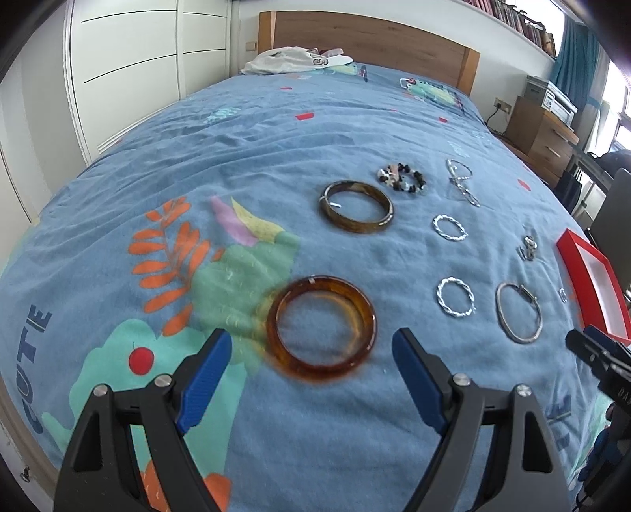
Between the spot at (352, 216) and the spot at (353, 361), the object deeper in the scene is the spot at (352, 216).
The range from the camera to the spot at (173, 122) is 0.427 metres.
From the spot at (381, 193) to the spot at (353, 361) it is 0.181 metres.
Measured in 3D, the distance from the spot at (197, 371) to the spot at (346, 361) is 0.095 metres.
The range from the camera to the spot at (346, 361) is 0.144 metres.
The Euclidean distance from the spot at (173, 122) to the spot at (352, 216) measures 0.506 metres.
